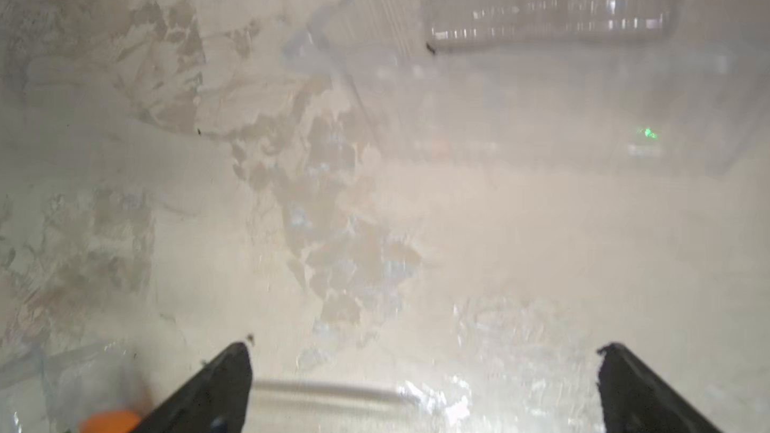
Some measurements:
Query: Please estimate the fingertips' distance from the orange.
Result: 0.311 metres
